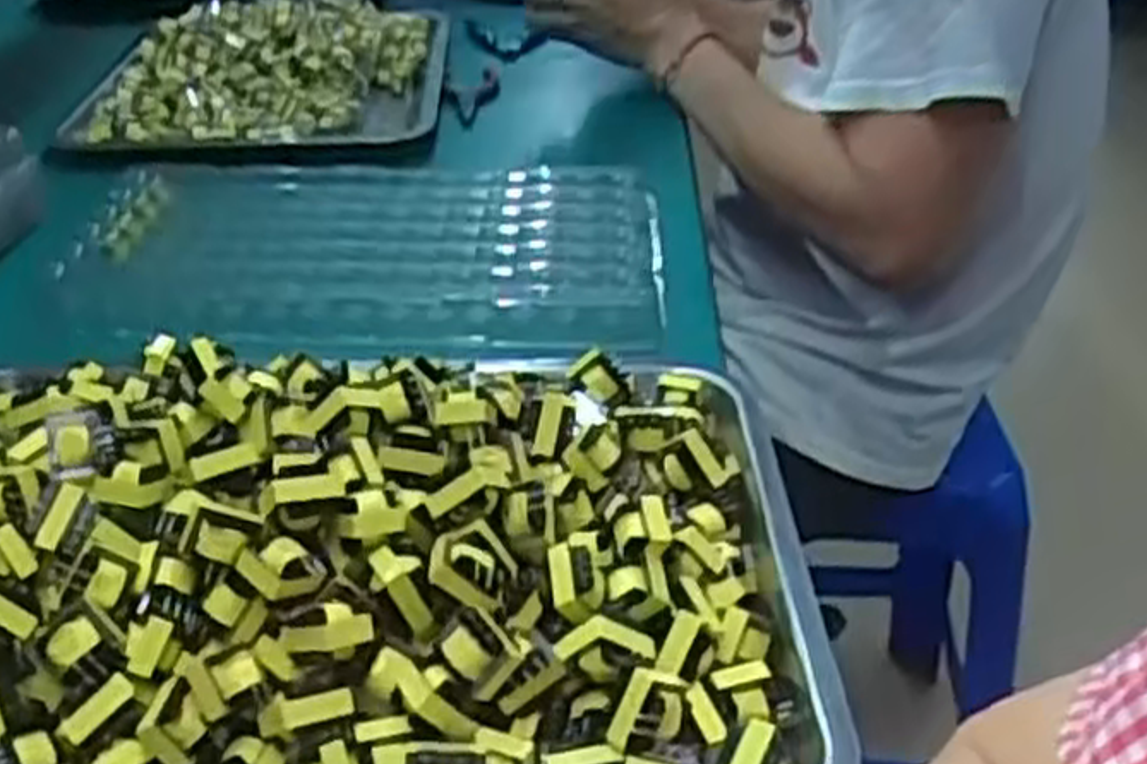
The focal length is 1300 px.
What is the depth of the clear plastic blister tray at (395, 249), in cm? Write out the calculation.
Edge pixels: (48, 268), (665, 268)
Real span ≈ 38.0 cm
Span in the image = 665 - 48 = 617 px
Distance = focal length × real span / span in the image = 1300 × 38.0 / 617 = 80.1 cm
